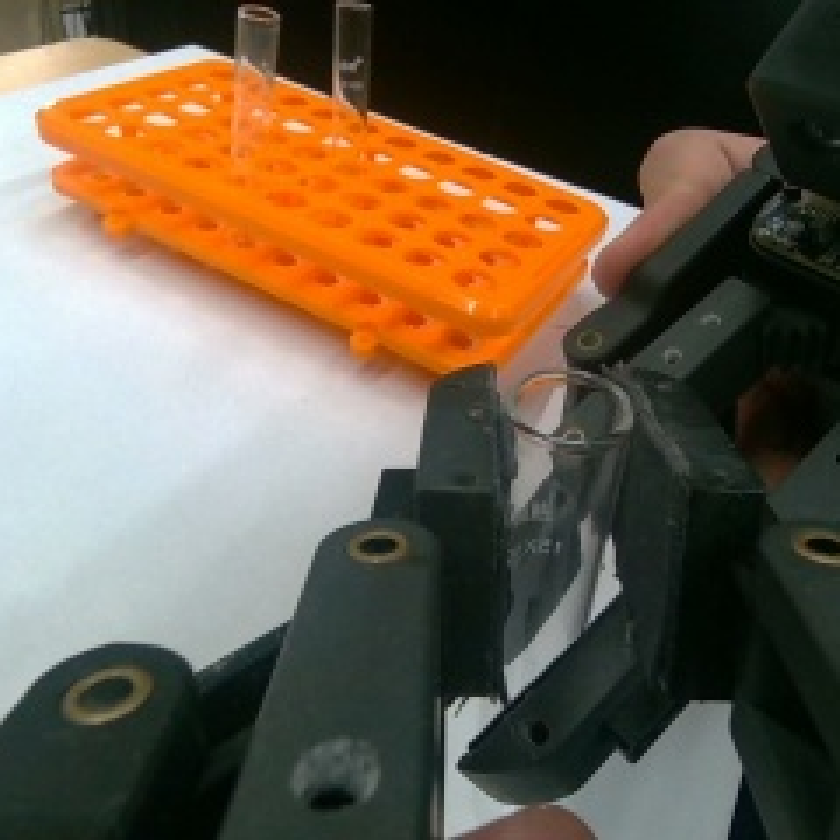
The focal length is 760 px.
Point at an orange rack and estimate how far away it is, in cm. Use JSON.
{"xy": [400, 236], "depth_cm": 30.7}
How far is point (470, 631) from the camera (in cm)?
8.4
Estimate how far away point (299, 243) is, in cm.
30.0
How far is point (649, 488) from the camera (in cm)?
8.7
